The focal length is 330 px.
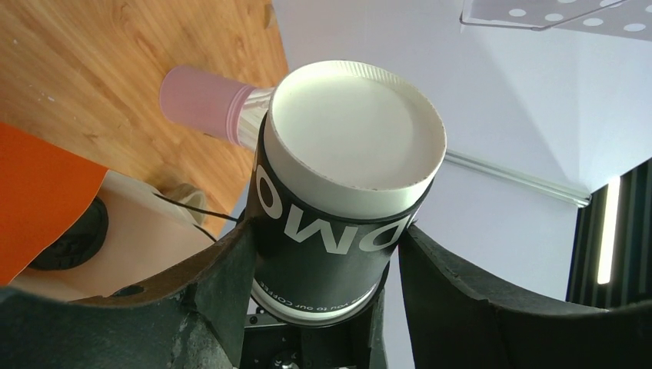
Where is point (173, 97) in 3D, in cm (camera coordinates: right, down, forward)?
(-26.7, -15.2, 55.7)

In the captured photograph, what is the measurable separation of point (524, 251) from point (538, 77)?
483mm

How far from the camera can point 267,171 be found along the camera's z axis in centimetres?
11.1

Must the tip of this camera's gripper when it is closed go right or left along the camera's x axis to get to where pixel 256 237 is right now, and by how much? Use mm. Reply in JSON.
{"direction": "left", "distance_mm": 29}

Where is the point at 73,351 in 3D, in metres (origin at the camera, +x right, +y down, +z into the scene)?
(-0.034, 0.022, 0.044)

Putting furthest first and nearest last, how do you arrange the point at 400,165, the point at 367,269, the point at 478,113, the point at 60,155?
the point at 478,113
the point at 60,155
the point at 367,269
the point at 400,165

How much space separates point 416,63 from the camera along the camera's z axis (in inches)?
30.73

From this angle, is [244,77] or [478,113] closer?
[244,77]

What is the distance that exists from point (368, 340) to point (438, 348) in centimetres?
12.9

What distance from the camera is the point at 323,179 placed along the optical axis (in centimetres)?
9.6

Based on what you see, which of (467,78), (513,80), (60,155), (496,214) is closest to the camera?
(60,155)

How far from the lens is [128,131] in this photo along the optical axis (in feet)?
1.734

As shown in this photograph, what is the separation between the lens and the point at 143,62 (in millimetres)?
511

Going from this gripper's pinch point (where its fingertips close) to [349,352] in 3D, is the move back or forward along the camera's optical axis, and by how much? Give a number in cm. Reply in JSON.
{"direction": "forward", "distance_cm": 9.8}

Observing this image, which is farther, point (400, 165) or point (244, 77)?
point (244, 77)

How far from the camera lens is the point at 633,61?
0.576m

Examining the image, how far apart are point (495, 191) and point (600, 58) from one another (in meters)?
0.458

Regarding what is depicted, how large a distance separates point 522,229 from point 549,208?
10.3cm

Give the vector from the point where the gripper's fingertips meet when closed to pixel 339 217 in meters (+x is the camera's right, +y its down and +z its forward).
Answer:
(0.004, -0.008, -0.044)

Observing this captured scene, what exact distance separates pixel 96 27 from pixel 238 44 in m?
0.329

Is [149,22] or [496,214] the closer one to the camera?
[149,22]

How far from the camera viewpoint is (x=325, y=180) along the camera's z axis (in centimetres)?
9.6

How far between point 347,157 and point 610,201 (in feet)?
8.075

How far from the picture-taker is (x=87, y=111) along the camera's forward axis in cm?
45.4

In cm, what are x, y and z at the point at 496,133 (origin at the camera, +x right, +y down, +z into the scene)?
(43.8, -14.5, 88.2)

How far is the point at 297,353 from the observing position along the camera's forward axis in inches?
9.85

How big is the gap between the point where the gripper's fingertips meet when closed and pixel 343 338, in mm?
142
